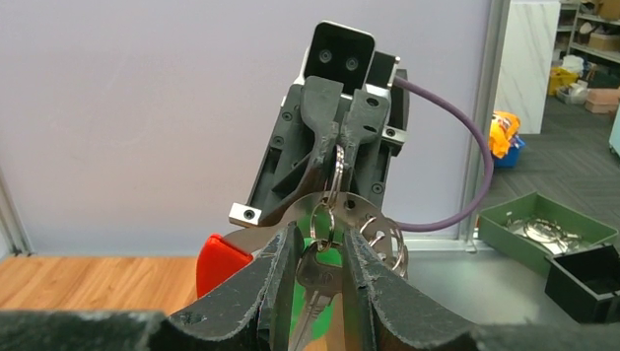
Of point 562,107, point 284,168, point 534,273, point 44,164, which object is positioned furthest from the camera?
point 562,107

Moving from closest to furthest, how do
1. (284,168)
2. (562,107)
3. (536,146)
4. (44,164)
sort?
(284,168) < (44,164) < (536,146) < (562,107)

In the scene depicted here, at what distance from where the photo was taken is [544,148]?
361.9cm

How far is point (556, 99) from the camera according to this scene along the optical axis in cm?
493.1

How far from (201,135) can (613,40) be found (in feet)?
18.41

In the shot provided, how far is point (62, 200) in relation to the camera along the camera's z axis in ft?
3.12

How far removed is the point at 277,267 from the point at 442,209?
2.844ft

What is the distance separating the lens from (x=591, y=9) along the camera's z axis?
5.33 metres

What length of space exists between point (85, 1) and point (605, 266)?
1068 millimetres

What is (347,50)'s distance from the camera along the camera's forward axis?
10.92 inches

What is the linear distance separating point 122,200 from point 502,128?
284.8 centimetres

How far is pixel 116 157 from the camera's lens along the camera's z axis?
0.90 meters

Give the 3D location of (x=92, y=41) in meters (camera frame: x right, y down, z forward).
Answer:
(-0.404, -0.248, 0.802)

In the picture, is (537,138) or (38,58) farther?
(537,138)

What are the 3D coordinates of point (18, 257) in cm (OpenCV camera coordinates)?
(-63.5, 18.0, 93.2)

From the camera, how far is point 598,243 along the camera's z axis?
82.3 cm

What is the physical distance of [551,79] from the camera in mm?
4977

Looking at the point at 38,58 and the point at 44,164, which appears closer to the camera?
the point at 38,58

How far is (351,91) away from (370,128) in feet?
0.21

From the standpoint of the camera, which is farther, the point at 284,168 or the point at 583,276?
the point at 583,276

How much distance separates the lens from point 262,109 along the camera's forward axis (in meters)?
0.84

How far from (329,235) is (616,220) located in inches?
118.98

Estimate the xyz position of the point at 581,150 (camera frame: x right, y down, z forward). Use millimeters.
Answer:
(2317, -215, 3562)
